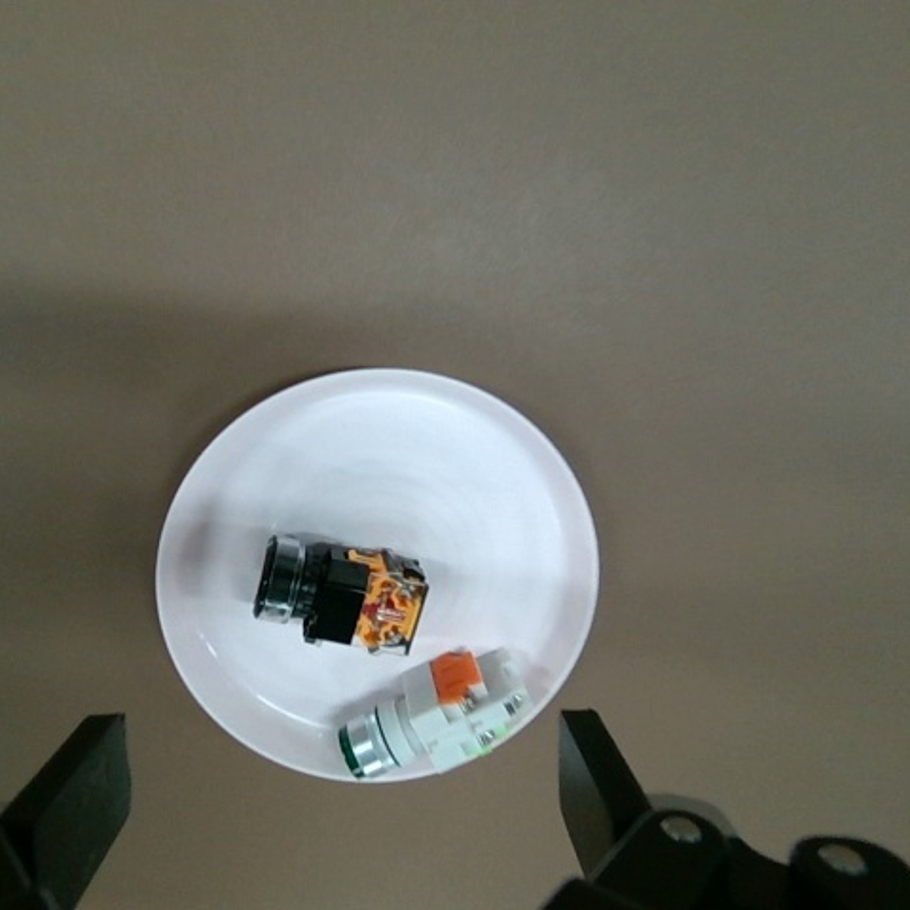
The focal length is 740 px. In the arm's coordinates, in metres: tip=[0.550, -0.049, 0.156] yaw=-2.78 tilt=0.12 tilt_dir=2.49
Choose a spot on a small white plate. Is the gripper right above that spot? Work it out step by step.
Small white plate: at (410, 463)
Going straight down, the gripper lands at: (338, 520)
Gap right in the image ≈ 0.032 m
Gap up in the image ≈ 0.024 m
Image right, in the arm's axes = (cos(yaw), sin(yaw)) = (cos(-2.78), sin(-2.78)) = (-0.935, -0.354)
Image up, in the arm's axes = (-sin(yaw), cos(yaw)) = (0.354, -0.935)
Move = gap right × image right + gap up × image up = 0.032 × (-0.935, -0.354) + 0.024 × (0.354, -0.935) = (-0.021, -0.034) m
Target = tip + move = (0.550, -0.049) + (-0.021, -0.034) = (0.529, -0.083) m
Length of the move = √((-0.021)² + (-0.034)²) = 0.040 m
Lined up (within 0.02 m)? 0.040 ≥ 0.02, so no
